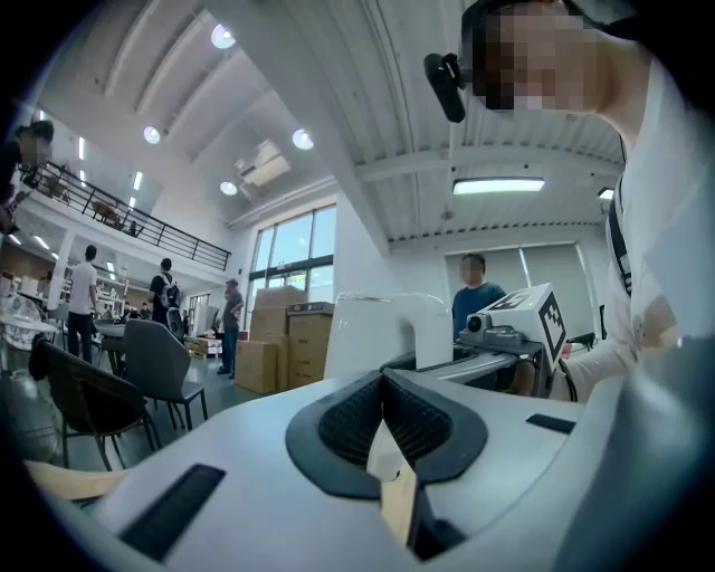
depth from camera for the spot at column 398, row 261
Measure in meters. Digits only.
3.607
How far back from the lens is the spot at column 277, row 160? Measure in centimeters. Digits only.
369.3
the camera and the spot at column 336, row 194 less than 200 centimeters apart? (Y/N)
N
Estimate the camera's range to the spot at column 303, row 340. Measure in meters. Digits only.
2.279
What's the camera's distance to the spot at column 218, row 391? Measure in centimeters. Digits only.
160.4
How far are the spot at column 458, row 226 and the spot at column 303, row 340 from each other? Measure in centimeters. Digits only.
349.5
